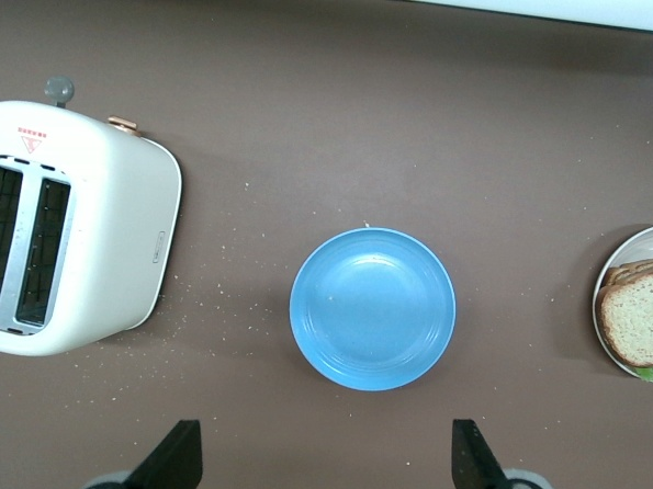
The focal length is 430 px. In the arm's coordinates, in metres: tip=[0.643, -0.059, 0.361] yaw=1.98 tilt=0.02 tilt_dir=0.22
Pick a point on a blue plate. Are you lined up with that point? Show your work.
Blue plate: at (371, 298)
Spot straight below the gripper: (348, 287)
Gap right in the image ≈ 0.028 m
Gap up in the image ≈ -0.015 m
Image right, in the arm's axes = (cos(yaw), sin(yaw)) = (cos(1.98), sin(1.98)) = (-0.398, 0.917)
Image up, in the arm's axes = (-sin(yaw), cos(yaw)) = (-0.917, -0.398)
Move = gap right · image right + gap up · image up = 0.028 · (-0.398, 0.917) + (-0.015) · (-0.917, -0.398) = (0.003, 0.032) m
Target = tip + move = (0.643, -0.059) + (0.003, 0.032) = (0.646, -0.027) m
Distance to move = √(0.003² + 0.032²) = 0.032 m
Lined up (within 0.02 m)? 0.032 ≥ 0.02, so no
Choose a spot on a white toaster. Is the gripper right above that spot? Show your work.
White toaster: at (91, 189)
Spot straight below the gripper: (348, 287)
Gap right in the image ≈ -0.213 m
Gap up in the image ≈ 0.112 m
Image right, in the arm's axes = (cos(yaw), sin(yaw)) = (cos(1.98), sin(1.98)) = (-0.398, 0.917)
Image up, in the arm's axes = (-sin(yaw), cos(yaw)) = (-0.917, -0.398)
Move = gap right · image right + gap up · image up = -0.213 · (-0.398, 0.917) + 0.112 · (-0.917, -0.398) = (-0.018, -0.240) m
Target = tip + move = (0.643, -0.059) + (-0.018, -0.240) = (0.625, -0.299) m
Distance to move = √((-0.018)² + (-0.240)²) = 0.241 m
Lined up (within 0.02 m)? 0.241 ≥ 0.02, so no
